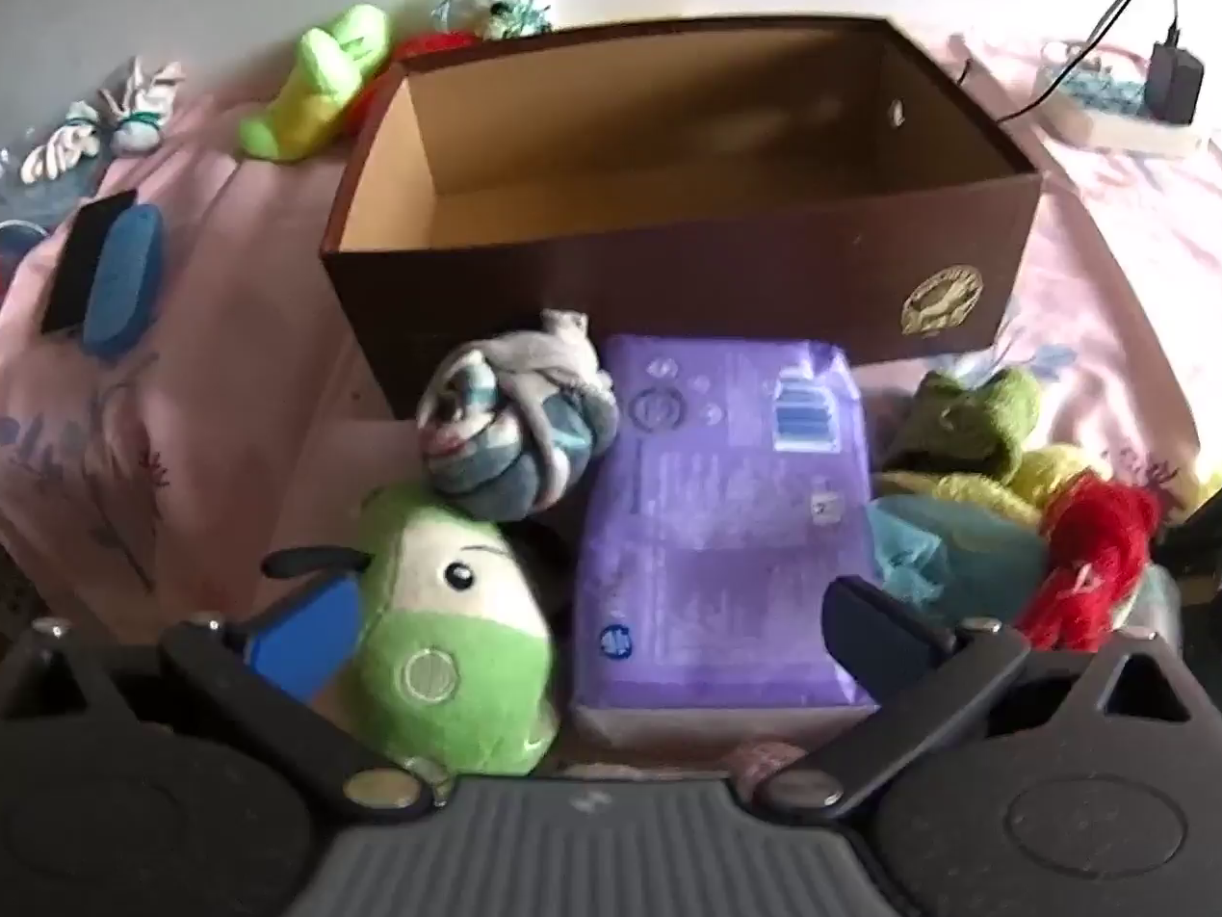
pixel of the purple pack ... 719,527
